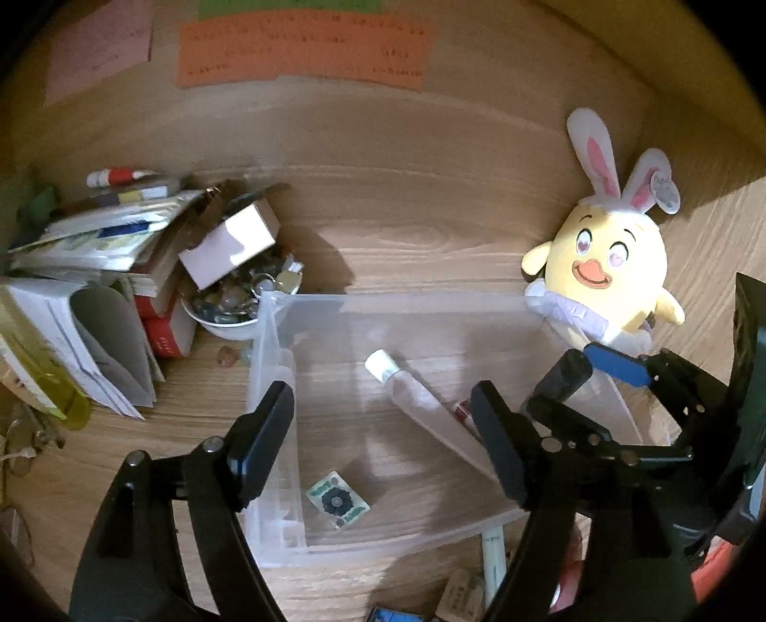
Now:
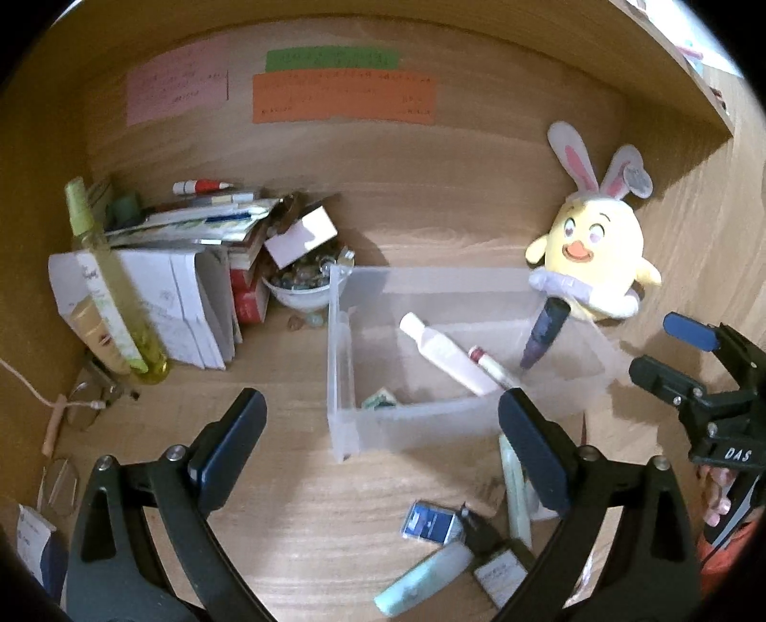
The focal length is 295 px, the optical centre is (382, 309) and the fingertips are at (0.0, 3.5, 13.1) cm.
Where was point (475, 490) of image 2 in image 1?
[449, 596]
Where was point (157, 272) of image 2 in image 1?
[41, 313]
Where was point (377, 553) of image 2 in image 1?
out of view
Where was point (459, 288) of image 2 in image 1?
[444, 318]
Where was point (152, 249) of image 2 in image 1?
[37, 282]
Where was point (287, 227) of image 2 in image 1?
[204, 236]
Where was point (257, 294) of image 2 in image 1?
[175, 322]
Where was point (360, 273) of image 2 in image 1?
[303, 302]
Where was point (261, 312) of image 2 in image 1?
[183, 344]
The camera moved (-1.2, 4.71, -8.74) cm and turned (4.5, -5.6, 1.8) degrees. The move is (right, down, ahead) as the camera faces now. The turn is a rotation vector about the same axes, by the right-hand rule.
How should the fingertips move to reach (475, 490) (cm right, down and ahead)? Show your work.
Match in image 1: (449, 596)
Lens distortion: too large to triangulate
Depth ≈ 17.4 cm
Right of the camera ≈ 6.7 cm
Down from the camera ≈ 13.0 cm
From the fingertips = (right, down, depth) − fingertips = (6.7, 13.0, 17.4) − (0.0, 3.5, 13.1) = (6.7, 9.5, 4.3) cm
Between the fingers? no
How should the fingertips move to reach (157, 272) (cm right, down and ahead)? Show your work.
Match in image 1: (41, 313)
Lens distortion: too large to triangulate
Depth ≈ 19.1 cm
Right of the camera ≈ -18.7 cm
Down from the camera ≈ -3.1 cm
From the fingertips = (right, down, depth) − fingertips = (-18.7, -3.1, 19.1) − (0.0, 3.5, 13.1) = (-18.7, -6.6, 6.0) cm
Between the fingers? no
